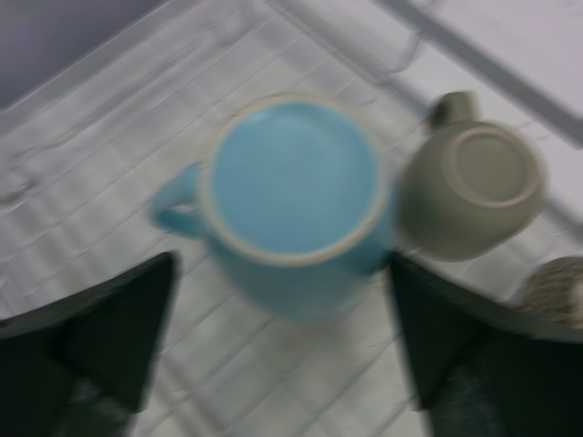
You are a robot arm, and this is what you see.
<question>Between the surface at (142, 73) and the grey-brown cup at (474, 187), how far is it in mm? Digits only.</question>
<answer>281</answer>
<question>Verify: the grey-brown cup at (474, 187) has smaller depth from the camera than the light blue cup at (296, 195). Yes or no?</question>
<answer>no</answer>
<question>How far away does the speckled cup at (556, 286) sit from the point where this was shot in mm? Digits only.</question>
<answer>164</answer>
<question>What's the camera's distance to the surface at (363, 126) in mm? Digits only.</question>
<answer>107</answer>
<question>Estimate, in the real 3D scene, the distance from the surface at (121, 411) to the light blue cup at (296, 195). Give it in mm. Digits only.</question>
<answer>88</answer>
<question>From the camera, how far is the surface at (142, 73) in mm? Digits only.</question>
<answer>303</answer>
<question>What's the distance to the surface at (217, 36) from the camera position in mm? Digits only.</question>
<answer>311</answer>
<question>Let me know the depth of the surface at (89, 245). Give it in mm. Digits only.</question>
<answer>256</answer>
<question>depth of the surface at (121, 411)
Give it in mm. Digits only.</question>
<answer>111</answer>
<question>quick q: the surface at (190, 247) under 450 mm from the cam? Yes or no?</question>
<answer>yes</answer>
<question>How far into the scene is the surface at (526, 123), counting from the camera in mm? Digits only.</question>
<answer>272</answer>
